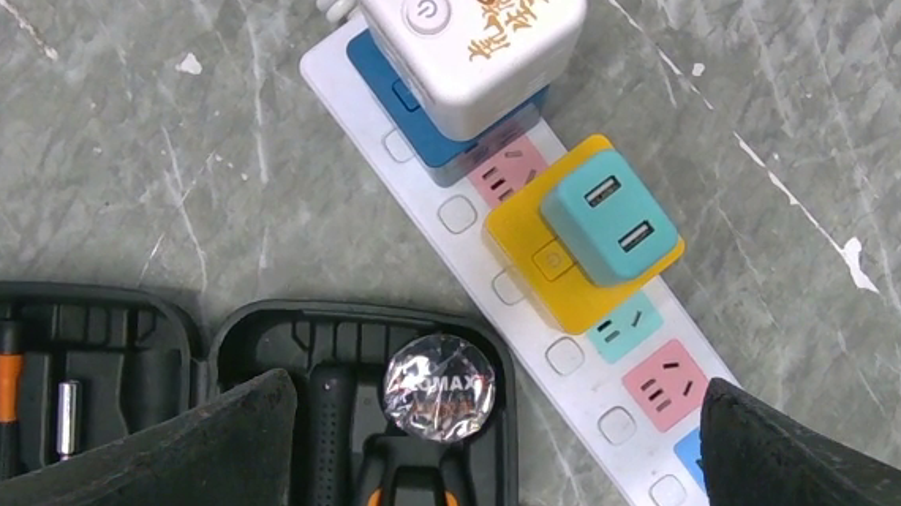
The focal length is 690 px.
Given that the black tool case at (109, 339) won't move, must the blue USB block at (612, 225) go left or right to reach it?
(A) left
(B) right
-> (A) left
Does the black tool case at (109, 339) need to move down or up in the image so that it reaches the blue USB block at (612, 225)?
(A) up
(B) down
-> (A) up
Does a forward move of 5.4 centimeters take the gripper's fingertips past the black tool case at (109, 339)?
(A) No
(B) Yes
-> (A) No
